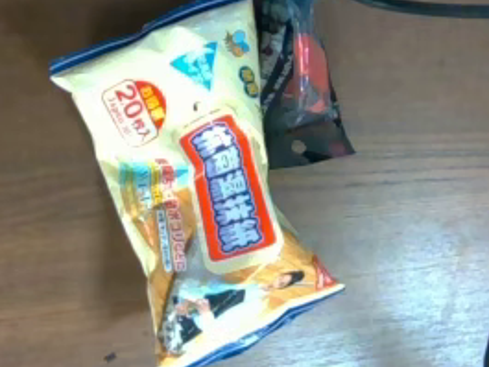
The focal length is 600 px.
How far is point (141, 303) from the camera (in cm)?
40.4
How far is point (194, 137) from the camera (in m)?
0.367
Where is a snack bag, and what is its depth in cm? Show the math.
Location: (165, 83)
Opposite edges: (149, 24), (258, 340)
Size in the image = √((258 − 149)² + (340 − 24)²) = 334 px
Real size ≈ 20.8 cm
Distance from the camera = focal length × real size ÷ size in the image = 600 × 20.8 ÷ 334 = 37.4 cm
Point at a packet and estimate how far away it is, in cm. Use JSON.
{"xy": [299, 104], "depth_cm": 38.1}
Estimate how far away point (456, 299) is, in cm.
47.1
